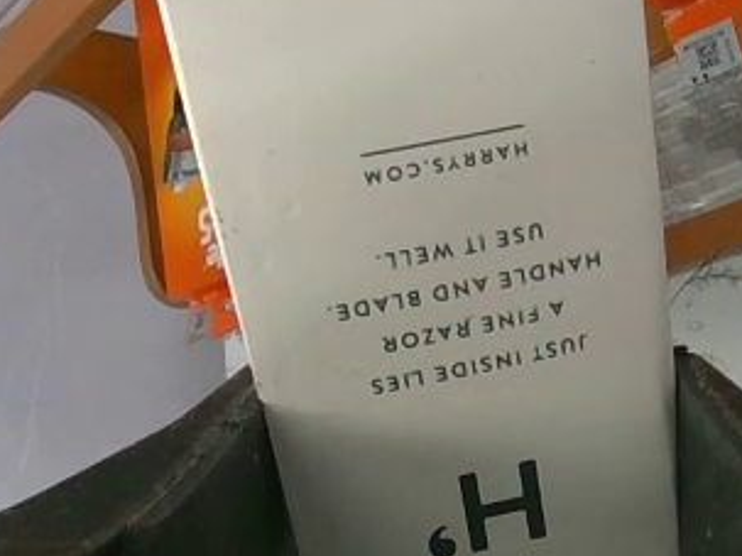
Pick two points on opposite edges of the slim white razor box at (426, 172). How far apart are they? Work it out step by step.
Actual span ≈ 5.2 cm
Edge pixels: (222, 222), (650, 119)
Span in the image = sqrt((650 - 222)^2 + (222 - 119)^2) = 440 px
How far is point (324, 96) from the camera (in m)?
0.109
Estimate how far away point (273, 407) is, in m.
0.119
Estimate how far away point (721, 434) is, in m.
0.111
